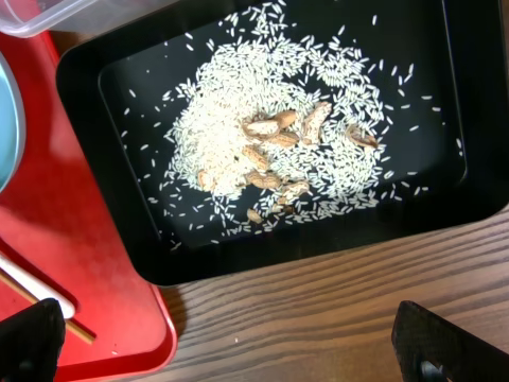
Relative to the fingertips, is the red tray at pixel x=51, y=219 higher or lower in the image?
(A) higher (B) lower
(A) higher
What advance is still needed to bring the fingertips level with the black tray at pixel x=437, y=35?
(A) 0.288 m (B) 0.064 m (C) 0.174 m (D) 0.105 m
(C) 0.174 m
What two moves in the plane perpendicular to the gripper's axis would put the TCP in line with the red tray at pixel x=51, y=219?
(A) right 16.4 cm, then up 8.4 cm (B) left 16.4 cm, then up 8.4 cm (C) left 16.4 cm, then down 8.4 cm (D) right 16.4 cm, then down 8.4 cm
(C) left 16.4 cm, then down 8.4 cm
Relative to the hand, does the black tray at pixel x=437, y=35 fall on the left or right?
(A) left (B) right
(B) right
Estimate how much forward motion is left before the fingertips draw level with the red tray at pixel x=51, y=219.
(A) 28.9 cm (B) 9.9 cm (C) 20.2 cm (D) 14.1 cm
(C) 20.2 cm
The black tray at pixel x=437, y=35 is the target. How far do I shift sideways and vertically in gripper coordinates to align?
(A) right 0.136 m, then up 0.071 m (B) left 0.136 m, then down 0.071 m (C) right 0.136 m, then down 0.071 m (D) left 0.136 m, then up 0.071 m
(A) right 0.136 m, then up 0.071 m
